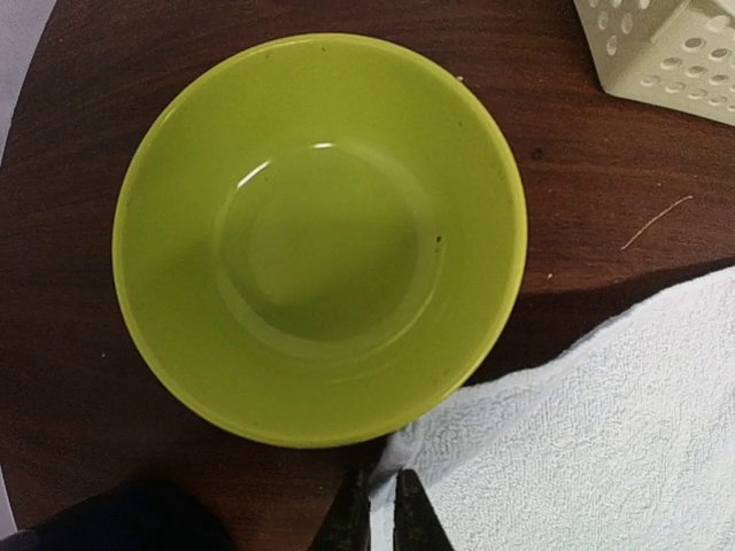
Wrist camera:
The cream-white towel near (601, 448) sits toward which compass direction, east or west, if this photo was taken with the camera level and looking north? East
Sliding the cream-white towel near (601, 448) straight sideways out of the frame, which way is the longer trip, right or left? Left
